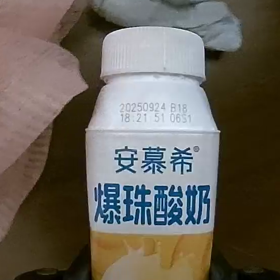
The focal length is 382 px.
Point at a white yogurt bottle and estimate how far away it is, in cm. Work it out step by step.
Location: (152, 180)
Edge pixels: (87, 193), (216, 194)
Size in the image = sqrt((216 - 87)**2 + (194 - 193)**2) = 129 px
True size ~ 3.9 cm
Distance from the camera = focal length * true size / size in the image = 382 * 3.9 / 129 = 11.5 cm
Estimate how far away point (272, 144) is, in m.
0.176
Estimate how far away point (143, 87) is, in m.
0.114
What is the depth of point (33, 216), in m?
0.177
